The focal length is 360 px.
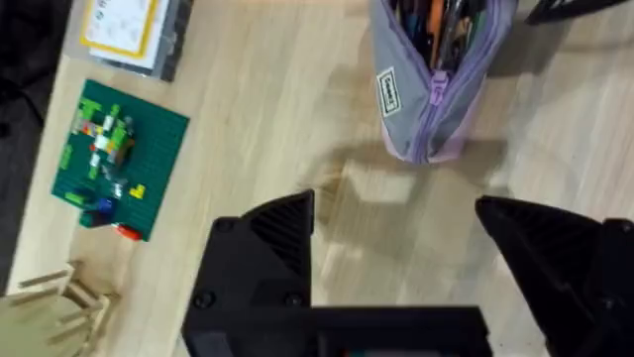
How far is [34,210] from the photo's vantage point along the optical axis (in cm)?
48.4

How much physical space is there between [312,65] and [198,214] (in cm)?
21.4

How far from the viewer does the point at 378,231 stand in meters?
0.373

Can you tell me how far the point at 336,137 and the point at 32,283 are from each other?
14.95 inches

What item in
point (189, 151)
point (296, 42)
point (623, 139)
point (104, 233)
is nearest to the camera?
point (623, 139)

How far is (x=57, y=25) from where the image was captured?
1515 mm

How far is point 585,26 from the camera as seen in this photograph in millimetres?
328

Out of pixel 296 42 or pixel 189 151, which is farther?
pixel 189 151

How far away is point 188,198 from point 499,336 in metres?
0.360

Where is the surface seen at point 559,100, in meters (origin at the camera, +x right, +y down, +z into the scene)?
(0.227, -0.075, 0.334)

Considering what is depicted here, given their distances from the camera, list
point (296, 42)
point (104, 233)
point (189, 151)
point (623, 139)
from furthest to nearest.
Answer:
point (104, 233) → point (189, 151) → point (296, 42) → point (623, 139)

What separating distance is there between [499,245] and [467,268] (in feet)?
0.596

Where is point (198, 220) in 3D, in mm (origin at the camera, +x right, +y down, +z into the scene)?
(-136, 45, 424)

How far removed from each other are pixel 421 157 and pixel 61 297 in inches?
19.12

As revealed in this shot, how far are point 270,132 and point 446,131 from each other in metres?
0.188

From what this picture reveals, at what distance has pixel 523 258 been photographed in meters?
0.172

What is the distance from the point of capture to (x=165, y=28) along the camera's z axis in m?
0.402

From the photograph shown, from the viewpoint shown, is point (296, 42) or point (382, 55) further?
point (296, 42)

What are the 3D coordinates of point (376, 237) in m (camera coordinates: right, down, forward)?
(0.065, 0.057, 0.374)

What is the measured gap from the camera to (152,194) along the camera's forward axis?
17.19 inches

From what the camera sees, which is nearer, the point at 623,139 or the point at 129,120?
the point at 623,139

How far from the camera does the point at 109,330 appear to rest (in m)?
0.453

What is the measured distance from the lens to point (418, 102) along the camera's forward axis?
0.948 feet
